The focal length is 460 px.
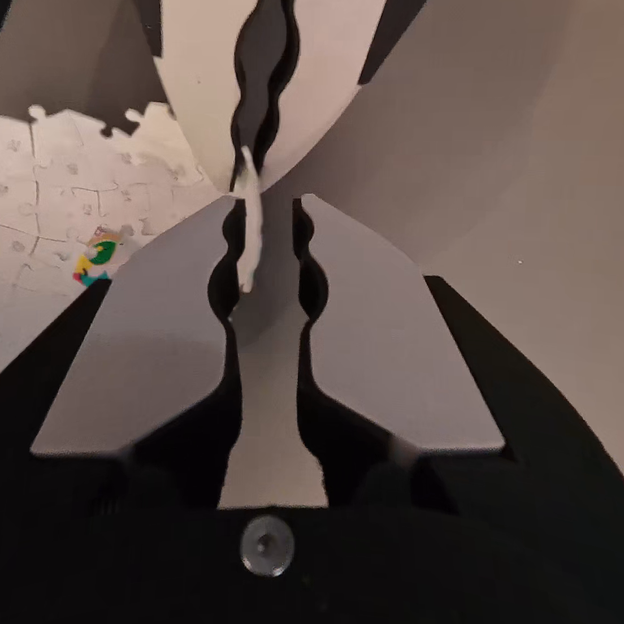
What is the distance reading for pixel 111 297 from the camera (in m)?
0.09

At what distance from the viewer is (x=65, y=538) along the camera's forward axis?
2.14 inches

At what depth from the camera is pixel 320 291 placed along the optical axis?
0.10 meters

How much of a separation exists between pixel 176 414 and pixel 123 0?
0.24 metres

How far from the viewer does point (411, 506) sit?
66 mm

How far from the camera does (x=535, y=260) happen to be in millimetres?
203

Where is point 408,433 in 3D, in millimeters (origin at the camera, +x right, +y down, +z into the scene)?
(14, 16, 71)

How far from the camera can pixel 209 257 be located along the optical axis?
0.326 feet

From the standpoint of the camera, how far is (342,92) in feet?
0.44

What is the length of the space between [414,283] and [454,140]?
13.7 cm

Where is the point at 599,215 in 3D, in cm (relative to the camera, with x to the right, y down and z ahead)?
(12.3, -4.3, 20.1)

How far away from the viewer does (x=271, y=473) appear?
0.21m

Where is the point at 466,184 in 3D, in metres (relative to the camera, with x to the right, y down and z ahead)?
(0.069, -0.059, 0.204)

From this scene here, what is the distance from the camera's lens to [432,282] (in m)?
0.10
